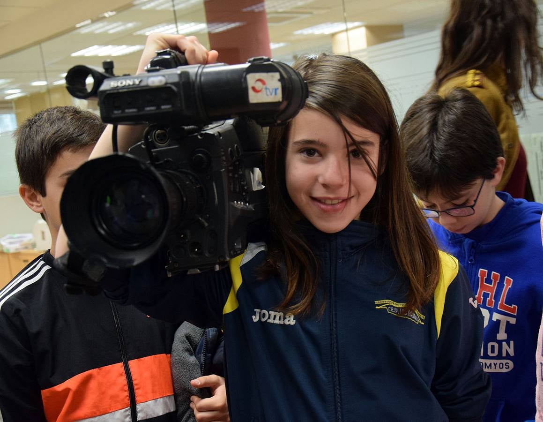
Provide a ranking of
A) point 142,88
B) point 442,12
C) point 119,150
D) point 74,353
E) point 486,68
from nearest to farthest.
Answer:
point 142,88, point 119,150, point 74,353, point 486,68, point 442,12

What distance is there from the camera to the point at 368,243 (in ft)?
3.09

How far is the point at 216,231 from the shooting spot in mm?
754

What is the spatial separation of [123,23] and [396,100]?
165 cm

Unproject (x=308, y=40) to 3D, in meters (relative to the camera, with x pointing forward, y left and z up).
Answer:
(2.49, -0.16, 0.76)

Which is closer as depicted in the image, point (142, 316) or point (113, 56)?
point (142, 316)

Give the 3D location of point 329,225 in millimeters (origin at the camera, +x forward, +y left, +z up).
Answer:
(899, -93, -24)

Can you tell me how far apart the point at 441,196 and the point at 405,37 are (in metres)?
1.13

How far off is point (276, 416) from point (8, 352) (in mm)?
520

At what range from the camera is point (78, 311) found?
1.11 m

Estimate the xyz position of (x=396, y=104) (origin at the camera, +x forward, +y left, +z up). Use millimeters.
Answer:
(2221, -493, 421)

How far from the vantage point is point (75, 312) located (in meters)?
1.11

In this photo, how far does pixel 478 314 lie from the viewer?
99 centimetres

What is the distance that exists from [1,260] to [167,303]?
3154mm

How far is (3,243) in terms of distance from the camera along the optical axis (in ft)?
11.7

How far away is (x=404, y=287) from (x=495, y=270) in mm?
432

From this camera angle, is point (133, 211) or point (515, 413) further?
point (515, 413)

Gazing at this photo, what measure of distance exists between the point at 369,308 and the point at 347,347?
7 centimetres

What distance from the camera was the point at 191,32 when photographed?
2852 millimetres

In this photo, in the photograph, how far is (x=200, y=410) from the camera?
1053mm

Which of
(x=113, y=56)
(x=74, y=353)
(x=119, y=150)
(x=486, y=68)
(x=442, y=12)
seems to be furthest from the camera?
(x=113, y=56)

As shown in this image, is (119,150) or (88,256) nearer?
(88,256)

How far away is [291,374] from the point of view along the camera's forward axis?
0.86m
